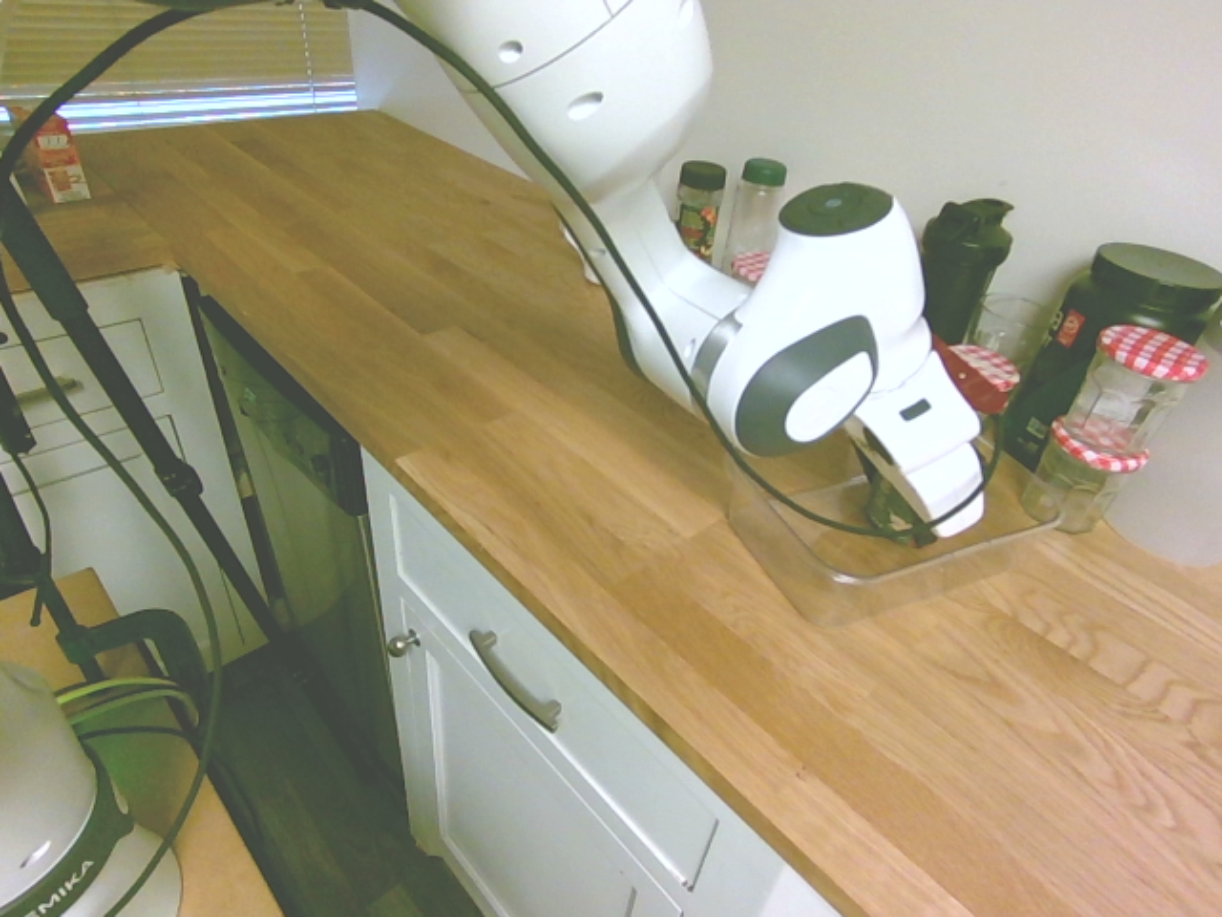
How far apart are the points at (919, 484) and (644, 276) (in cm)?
23.9
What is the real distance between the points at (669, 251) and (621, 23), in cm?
22.5
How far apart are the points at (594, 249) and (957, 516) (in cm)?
32.0
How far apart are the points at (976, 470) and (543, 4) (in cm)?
41.1
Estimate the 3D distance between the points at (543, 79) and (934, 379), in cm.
35.4
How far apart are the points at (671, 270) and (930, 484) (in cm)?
23.4
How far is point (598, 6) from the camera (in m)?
0.28
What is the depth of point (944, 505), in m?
0.53
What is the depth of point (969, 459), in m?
0.52
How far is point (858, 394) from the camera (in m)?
0.47
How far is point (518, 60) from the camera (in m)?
0.29
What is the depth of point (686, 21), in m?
0.30
